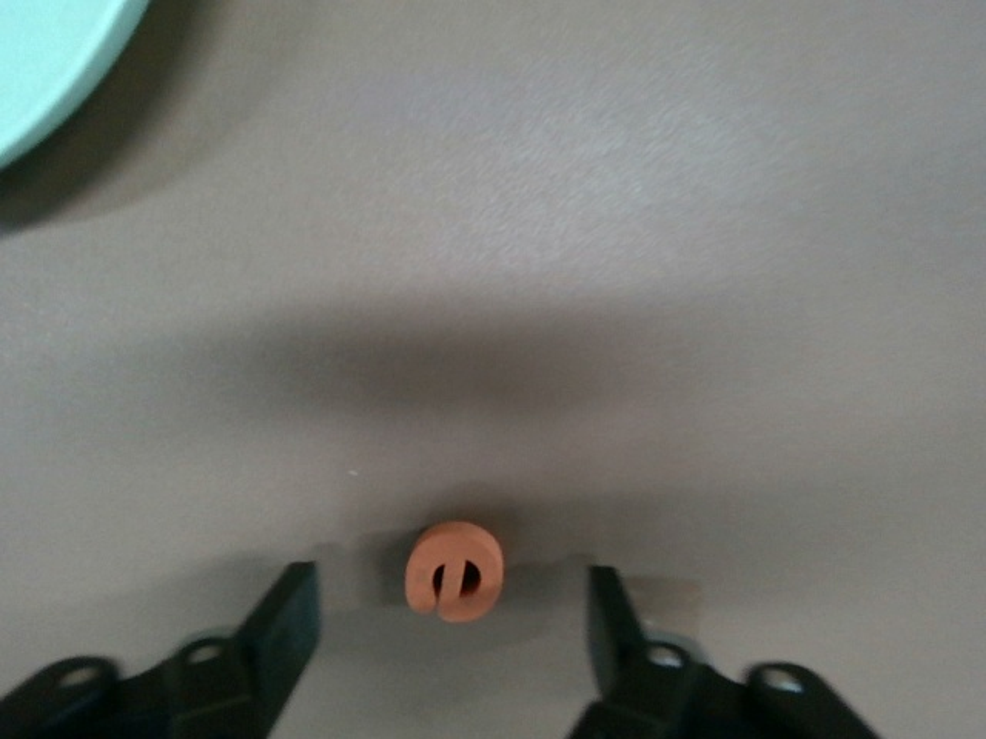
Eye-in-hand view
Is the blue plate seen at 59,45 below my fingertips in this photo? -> No
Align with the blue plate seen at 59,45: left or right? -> Left
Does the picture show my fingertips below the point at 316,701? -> No
